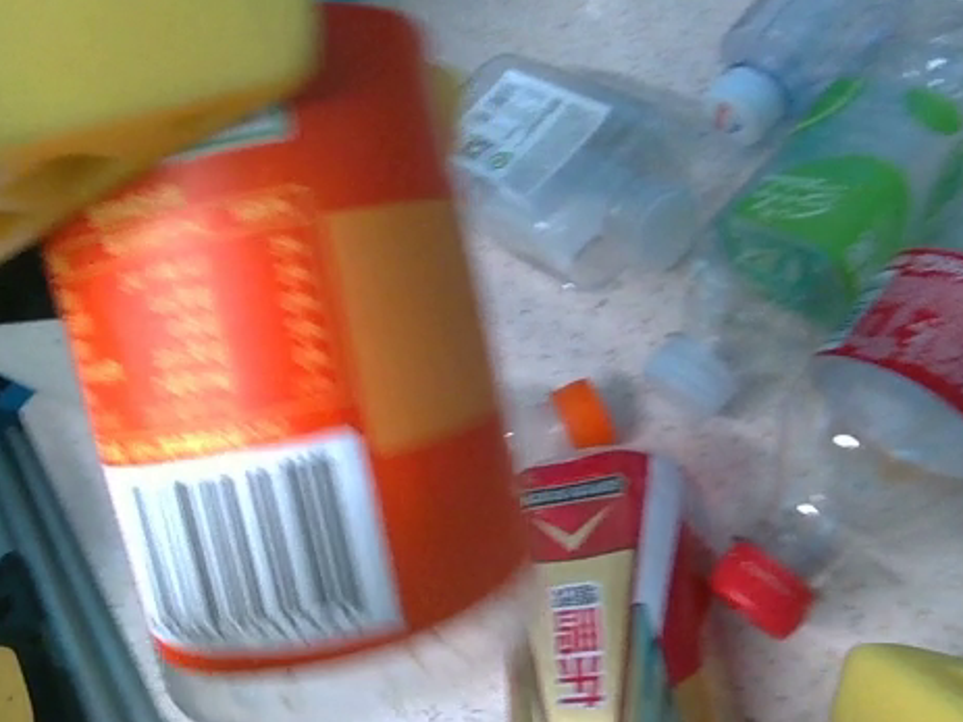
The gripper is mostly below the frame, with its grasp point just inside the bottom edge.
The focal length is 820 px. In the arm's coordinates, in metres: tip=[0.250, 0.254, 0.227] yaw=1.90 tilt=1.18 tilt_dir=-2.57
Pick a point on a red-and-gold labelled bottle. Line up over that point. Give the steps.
Red-and-gold labelled bottle: pixel (620, 712)
Spot straight below the gripper: below the picture
Offset right in the picture ≈ -0.027 m
Offset up in the picture ≈ 0.037 m
Picture right, in the arm's axes = (cos(yaw), sin(yaw)) = (cos(1.90), sin(1.90)) = (-0.323, 0.946)
Picture up, in the arm's axes = (-sin(yaw), cos(yaw)) = (-0.946, -0.323)
Move = offset right × picture right + offset up × picture up = -0.027 × (-0.323, 0.946) + 0.037 × (-0.946, -0.323) = (-0.026, -0.037) m
Goal = tip + move = (0.250, 0.254) + (-0.026, -0.037) = (0.224, 0.217) m
Distance to move = √((-0.026)² + (-0.037)²) = 0.045 m
Lined up before the move (within 0.02 m)? 0.045 ≥ 0.02, so no
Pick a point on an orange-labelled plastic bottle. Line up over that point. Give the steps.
Orange-labelled plastic bottle: pixel (290, 356)
Spot straight below the gripper: below the picture
Offset right in the picture ≈ -0.002 m
Offset up in the picture ≈ 0.029 m
Picture right, in the arm's axes = (cos(yaw), sin(yaw)) = (cos(1.90), sin(1.90)) = (-0.323, 0.946)
Picture up, in the arm's axes = (-sin(yaw), cos(yaw)) = (-0.946, -0.323)
Move = offset right × picture right + offset up × picture up = -0.002 × (-0.323, 0.946) + 0.029 × (-0.946, -0.323) = (-0.027, -0.011) m
Goal = tip + move = (0.250, 0.254) + (-0.027, -0.011) = (0.223, 0.243) m
Distance to move = √((-0.027)² + (-0.011)²) = 0.029 m
Lined up before the move (within 0.02 m)? 0.029 ≥ 0.02, so no
